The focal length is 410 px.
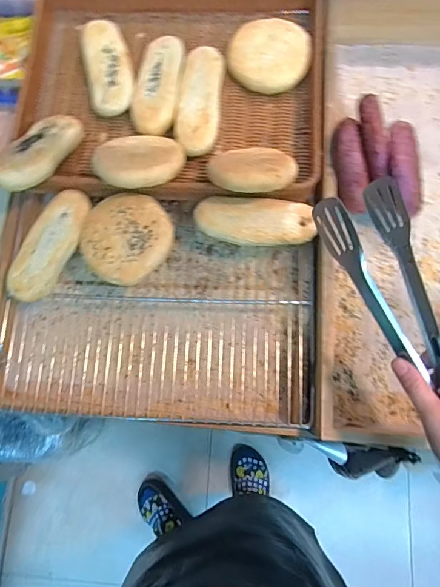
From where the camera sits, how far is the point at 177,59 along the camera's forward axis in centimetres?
57.5

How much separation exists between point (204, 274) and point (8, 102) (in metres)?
0.39

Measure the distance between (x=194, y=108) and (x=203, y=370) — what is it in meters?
0.35

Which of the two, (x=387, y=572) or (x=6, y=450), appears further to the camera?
(x=387, y=572)

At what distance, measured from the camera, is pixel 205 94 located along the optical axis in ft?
1.84

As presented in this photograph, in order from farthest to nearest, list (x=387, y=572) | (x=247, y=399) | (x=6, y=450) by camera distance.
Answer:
(x=387, y=572)
(x=6, y=450)
(x=247, y=399)

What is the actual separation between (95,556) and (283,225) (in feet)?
4.09

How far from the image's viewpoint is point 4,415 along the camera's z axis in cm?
103.0

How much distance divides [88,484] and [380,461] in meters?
0.93

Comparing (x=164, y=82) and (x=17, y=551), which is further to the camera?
(x=17, y=551)

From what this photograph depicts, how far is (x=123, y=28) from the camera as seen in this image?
0.63 metres

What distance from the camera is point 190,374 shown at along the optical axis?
0.56 m

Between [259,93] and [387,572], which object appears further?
[387,572]

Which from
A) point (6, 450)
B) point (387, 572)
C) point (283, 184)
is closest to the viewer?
point (283, 184)

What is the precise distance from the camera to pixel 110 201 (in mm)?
535

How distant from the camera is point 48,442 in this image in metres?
1.01

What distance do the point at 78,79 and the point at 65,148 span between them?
0.492 ft

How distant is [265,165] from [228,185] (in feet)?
0.16

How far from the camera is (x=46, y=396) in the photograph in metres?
0.52

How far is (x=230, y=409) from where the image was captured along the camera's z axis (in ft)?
1.80

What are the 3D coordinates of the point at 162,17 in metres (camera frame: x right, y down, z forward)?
(-0.089, -0.426, 0.636)

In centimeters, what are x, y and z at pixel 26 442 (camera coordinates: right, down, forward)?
(-47.7, 36.7, 101.7)

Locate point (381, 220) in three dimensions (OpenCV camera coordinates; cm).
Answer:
(16.1, -7.3, 41.0)
